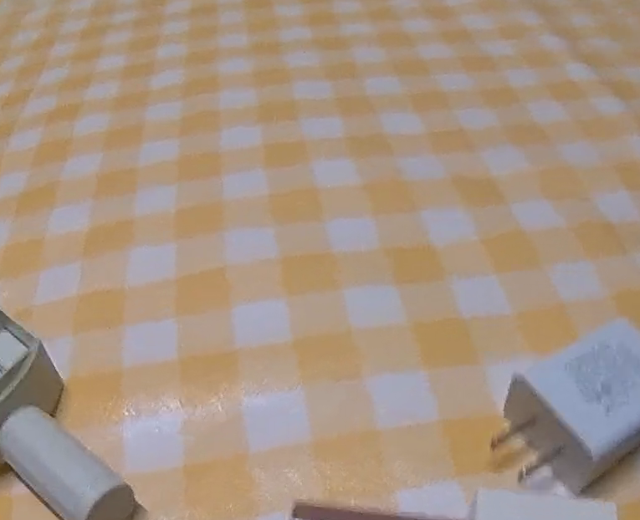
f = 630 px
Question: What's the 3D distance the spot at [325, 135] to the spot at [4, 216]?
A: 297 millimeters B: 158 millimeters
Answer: B

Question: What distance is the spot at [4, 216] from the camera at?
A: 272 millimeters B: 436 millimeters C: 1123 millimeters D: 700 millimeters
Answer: A

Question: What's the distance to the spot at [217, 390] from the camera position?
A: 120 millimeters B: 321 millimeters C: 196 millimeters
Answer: C

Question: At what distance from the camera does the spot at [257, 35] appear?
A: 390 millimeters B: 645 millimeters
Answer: A

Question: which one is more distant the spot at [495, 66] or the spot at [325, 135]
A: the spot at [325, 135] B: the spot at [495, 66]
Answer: B

